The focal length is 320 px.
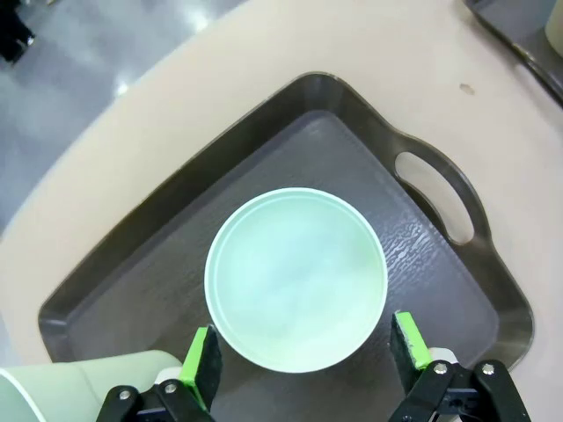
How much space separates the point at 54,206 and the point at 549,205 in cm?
51.2

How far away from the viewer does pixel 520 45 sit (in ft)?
0.774

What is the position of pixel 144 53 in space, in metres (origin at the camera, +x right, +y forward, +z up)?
(-0.706, 1.399, 0.840)

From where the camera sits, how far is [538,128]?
0.224 meters

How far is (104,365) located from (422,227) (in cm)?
24.7

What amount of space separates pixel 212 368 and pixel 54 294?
0.247 m

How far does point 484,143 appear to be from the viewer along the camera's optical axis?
9.21 inches

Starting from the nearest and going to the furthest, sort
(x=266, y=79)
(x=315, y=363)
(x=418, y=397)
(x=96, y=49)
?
(x=418, y=397)
(x=315, y=363)
(x=266, y=79)
(x=96, y=49)

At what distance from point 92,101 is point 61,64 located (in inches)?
23.08

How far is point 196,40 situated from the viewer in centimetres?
31.1

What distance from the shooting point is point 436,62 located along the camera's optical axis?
0.834 ft

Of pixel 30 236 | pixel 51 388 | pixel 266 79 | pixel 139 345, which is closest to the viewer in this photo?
pixel 51 388

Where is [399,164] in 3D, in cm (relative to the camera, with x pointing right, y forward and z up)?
(9.5, 24.5, 4.2)

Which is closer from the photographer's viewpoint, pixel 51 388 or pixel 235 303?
pixel 51 388

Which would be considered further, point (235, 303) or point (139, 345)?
point (139, 345)

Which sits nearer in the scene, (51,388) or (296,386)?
(51,388)

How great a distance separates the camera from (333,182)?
0.250 metres

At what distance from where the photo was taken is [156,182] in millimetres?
284

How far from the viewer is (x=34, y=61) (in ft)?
5.463

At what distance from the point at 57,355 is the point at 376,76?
0.422 m

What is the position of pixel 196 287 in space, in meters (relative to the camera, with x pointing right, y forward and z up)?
(-0.071, 0.255, -0.059)

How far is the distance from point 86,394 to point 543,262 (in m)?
0.338

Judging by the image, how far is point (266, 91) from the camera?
0.919ft
